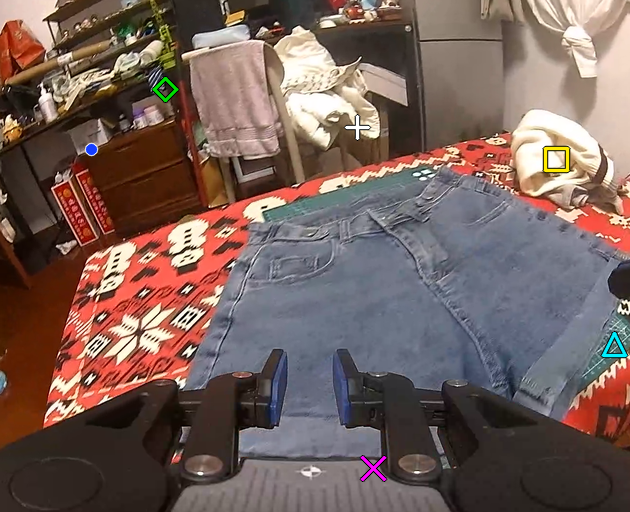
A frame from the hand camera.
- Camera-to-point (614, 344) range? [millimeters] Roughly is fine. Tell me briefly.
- Estimated at 263 mm.
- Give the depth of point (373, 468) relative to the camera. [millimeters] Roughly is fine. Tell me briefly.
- About 59 mm from the camera.
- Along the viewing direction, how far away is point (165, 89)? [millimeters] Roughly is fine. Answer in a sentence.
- The depth is 1389 mm.
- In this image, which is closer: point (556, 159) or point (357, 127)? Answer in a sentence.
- Point (556, 159) is closer.
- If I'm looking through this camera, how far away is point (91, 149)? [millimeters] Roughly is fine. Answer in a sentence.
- It's about 1432 mm away.
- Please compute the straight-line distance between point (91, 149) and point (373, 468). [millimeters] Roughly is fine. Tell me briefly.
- 1820 mm or so.
